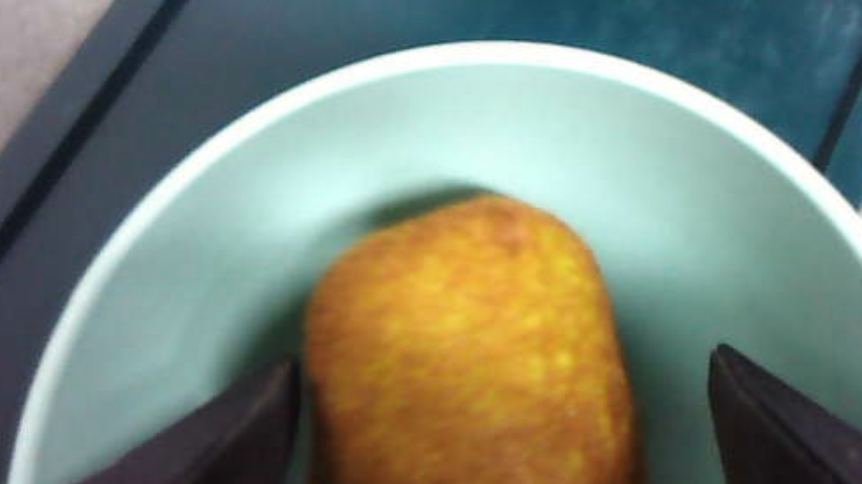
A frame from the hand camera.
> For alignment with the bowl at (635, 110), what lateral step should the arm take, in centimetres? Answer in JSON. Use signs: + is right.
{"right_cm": 1.9}
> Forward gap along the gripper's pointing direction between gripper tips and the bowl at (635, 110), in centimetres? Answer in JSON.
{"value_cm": 1.7}
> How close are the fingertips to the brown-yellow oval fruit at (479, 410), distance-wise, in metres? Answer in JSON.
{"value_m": 0.012}
